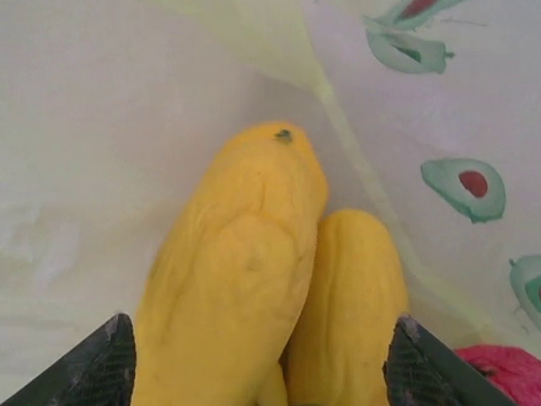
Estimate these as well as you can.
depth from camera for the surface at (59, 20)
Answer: 11.2 inches from the camera.
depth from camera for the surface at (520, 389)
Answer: 6.9 inches from the camera.
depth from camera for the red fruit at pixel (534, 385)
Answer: 6.9 inches from the camera.
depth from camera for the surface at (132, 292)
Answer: 9.4 inches from the camera.
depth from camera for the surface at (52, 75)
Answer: 10.7 inches from the camera.
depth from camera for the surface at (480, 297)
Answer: 10.8 inches from the camera.
